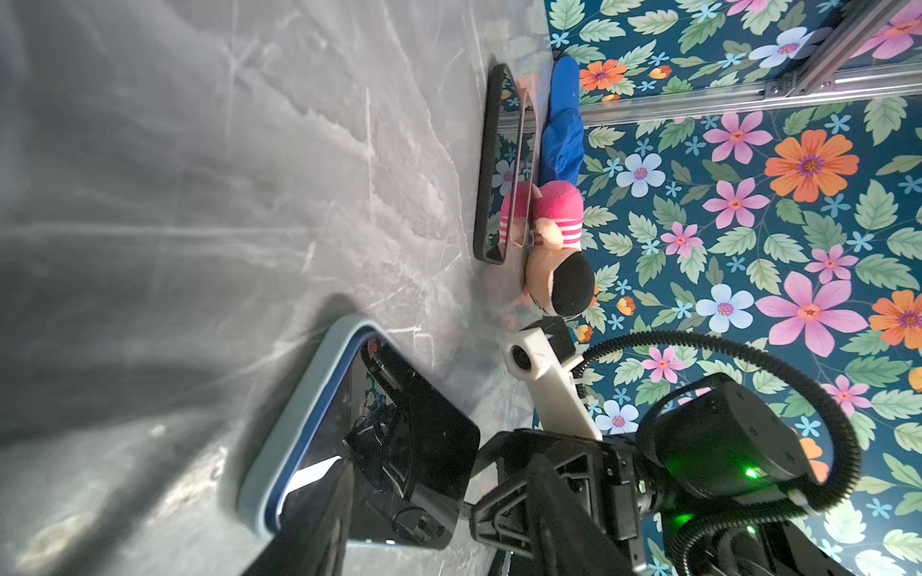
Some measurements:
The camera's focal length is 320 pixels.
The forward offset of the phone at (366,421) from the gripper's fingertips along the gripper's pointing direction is 3.5 centimeters.
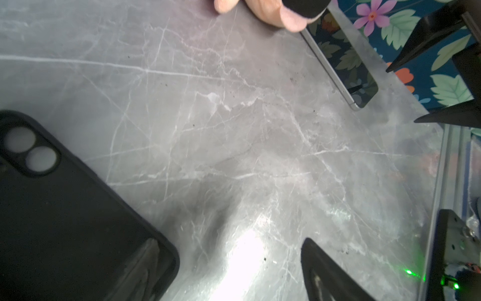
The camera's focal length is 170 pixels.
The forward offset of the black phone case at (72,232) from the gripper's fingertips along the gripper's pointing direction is 1.7 centimeters.
